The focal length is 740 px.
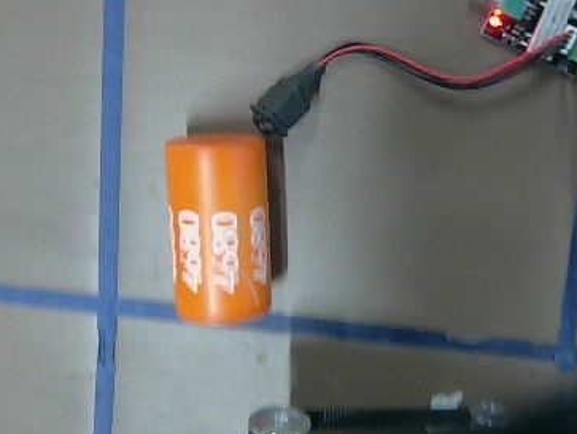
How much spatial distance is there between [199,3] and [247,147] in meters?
0.078

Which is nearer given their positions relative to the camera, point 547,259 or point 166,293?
point 547,259

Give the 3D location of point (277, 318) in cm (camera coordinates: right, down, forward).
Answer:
(-0.6, 5.3, 38.7)

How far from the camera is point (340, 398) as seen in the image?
390 millimetres

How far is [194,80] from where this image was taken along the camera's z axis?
0.366m

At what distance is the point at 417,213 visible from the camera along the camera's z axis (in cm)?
36.8

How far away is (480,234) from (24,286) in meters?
0.237

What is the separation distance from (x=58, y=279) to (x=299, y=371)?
13.4 cm

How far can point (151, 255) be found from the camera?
0.388m

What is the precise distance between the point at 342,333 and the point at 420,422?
64 millimetres

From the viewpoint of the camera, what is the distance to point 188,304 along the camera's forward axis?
0.347 m

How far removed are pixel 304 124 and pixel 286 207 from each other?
4.3 cm

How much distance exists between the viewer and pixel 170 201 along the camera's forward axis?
0.343 m

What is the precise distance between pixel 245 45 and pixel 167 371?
6.87 inches

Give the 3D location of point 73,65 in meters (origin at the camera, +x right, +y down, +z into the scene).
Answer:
(-0.104, -0.074, 0.370)

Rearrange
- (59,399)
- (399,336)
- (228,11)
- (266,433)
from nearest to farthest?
(266,433) → (228,11) → (399,336) → (59,399)

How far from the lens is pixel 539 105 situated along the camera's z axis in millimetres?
350

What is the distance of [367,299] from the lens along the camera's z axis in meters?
0.379

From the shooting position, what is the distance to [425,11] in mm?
347

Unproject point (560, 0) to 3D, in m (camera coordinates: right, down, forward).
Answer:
(0.127, -0.101, 0.333)

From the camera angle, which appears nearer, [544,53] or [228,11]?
[544,53]

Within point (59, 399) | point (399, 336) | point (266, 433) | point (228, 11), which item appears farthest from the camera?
point (59, 399)

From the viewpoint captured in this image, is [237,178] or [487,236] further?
[487,236]
